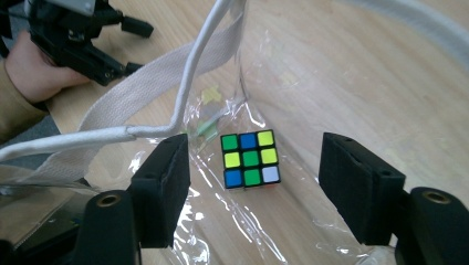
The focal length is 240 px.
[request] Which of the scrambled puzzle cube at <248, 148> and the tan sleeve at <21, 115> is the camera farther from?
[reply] the tan sleeve
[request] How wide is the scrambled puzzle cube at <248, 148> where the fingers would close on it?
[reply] 5.4 cm
